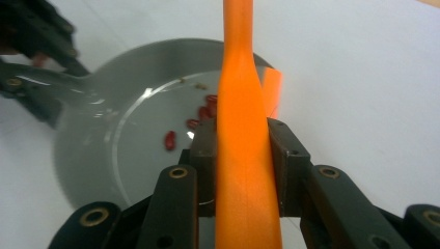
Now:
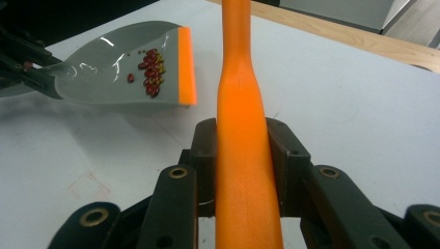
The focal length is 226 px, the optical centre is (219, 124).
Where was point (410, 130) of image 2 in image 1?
out of view
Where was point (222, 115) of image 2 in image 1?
moved
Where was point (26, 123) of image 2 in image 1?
[12, 105]
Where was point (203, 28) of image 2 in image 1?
out of view
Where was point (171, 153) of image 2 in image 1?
hidden
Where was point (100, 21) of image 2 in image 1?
out of view
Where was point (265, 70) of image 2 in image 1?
[351, 51]
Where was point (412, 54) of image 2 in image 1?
out of view
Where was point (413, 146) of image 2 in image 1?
out of view
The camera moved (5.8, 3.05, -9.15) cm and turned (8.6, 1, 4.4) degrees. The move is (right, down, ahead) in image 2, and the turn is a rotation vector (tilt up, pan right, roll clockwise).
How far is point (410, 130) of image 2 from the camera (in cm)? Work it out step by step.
Match in image 1: out of view, so can't triangulate
Estimated depth ≈ 23.6 cm
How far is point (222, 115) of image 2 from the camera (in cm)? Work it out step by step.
Match in image 1: it moved, so can't triangulate
Estimated depth ≈ 9.7 cm
